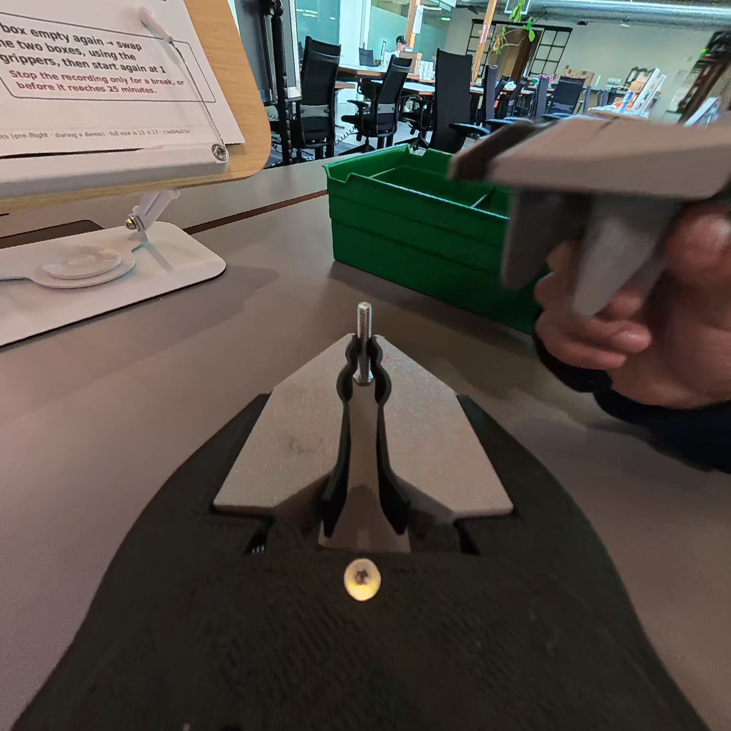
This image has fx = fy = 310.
**distance the spot at pixel (243, 365) and the spot at pixel (172, 157)
Give it in cm. Format: JSON**
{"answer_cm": 15.6}

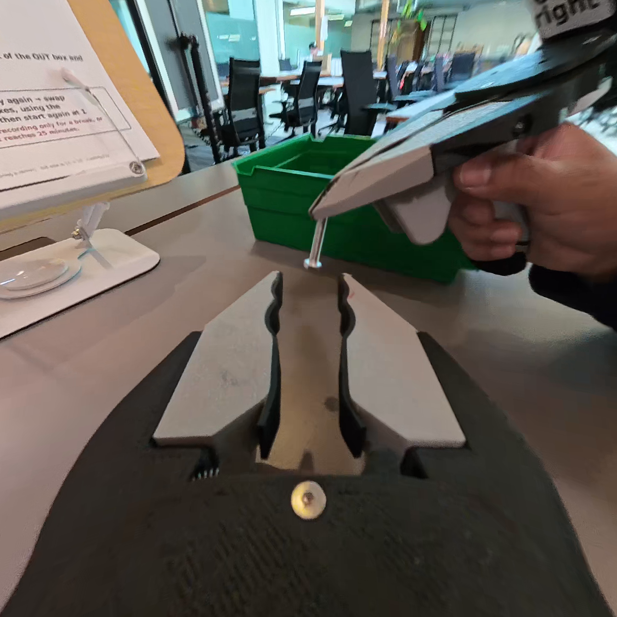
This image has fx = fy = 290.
**distance the spot at pixel (158, 303) and the spot at pixel (119, 453)
Give it in cm. Format: JSON**
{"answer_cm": 27.1}

